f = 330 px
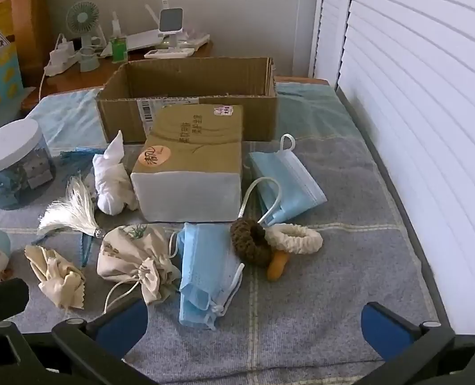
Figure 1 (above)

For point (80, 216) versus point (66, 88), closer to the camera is point (80, 216).
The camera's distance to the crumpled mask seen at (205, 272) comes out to 22.5 centimetres.
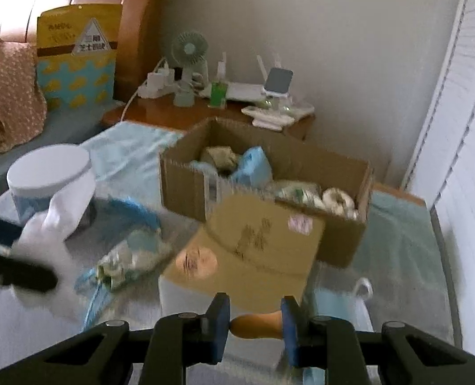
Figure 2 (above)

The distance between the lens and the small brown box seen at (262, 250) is 24.9 centimetres.
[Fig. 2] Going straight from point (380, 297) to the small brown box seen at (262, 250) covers 13.6 centimetres.
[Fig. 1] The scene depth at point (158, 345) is 21.8 centimetres.
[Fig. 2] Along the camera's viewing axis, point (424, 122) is 84.9 centimetres out.
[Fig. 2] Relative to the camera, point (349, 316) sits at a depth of 23.0 centimetres.
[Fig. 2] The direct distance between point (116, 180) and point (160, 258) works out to 17.0 centimetres.
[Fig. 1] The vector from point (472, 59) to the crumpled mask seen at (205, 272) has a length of 27.0 centimetres.
